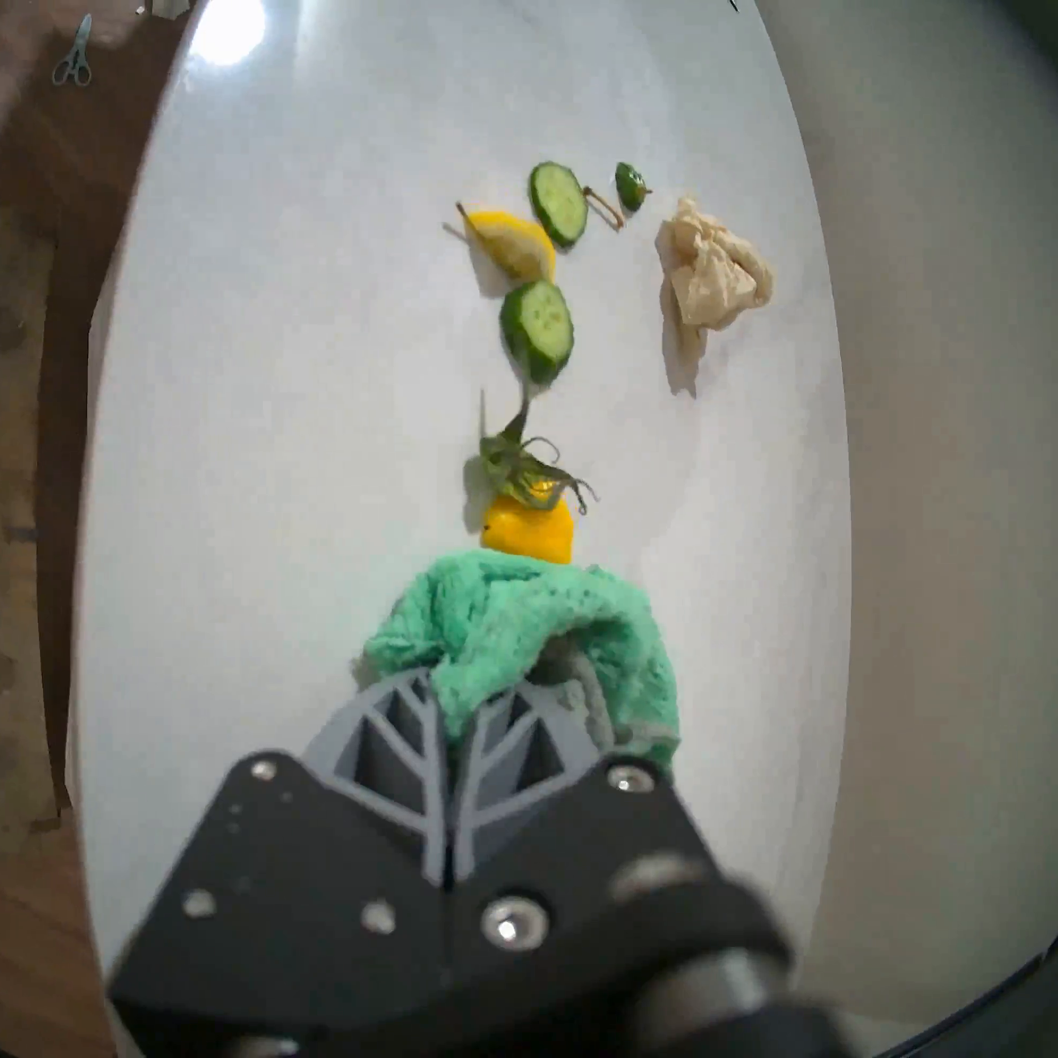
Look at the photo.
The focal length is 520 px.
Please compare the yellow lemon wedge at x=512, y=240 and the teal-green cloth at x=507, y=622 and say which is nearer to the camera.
the teal-green cloth
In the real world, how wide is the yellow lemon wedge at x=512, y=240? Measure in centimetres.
1.4 centimetres
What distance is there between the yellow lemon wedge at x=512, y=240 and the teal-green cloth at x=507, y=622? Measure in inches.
4.1 inches
